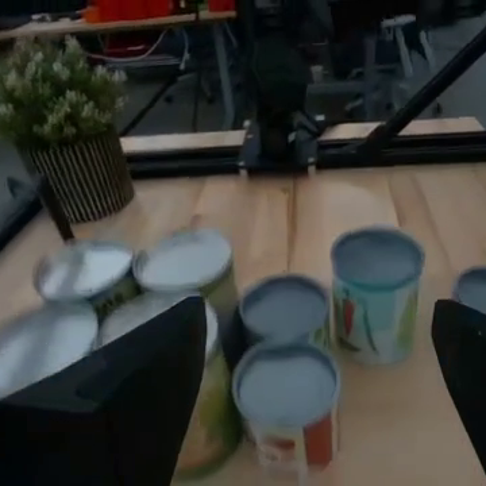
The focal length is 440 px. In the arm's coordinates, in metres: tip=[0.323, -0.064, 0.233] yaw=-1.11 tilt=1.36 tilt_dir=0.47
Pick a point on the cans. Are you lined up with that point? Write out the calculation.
Cans: pixel (286, 389)
Spot straight below the gripper: below the picture
Offset right in the picture ≈ -0.020 m
Offset up in the picture ≈ 0.098 m
Picture right, in the arm's axes = (cos(yaw), sin(yaw)) = (cos(-1.11), sin(-1.11)) = (0.445, -0.896)
Picture up, in the arm's axes = (-sin(yaw), cos(yaw)) = (0.896, 0.445)
Move = offset right × picture right + offset up × picture up = -0.020 × (0.445, -0.896) + 0.098 × (0.896, 0.445) = (0.079, 0.062) m
Target = tip + move = (0.323, -0.064) + (0.079, 0.062) = (0.402, -0.002) m
Length of the move = √(0.079² + 0.062²) = 0.100 m
Lined up (within 0.02 m)? 0.100 ≥ 0.02, so no
